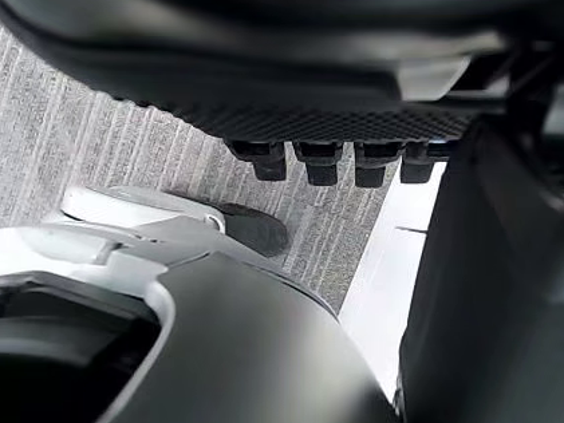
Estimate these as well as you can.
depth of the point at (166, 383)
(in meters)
Roughly 0.07 meters.
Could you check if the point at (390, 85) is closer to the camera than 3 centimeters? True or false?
False.
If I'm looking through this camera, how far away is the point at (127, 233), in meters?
Roughly 0.16 meters.
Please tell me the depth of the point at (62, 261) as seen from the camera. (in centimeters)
Roughly 13 centimeters.
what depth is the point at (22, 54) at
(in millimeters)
Roughly 598 millimeters.
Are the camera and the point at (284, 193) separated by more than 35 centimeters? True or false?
True.
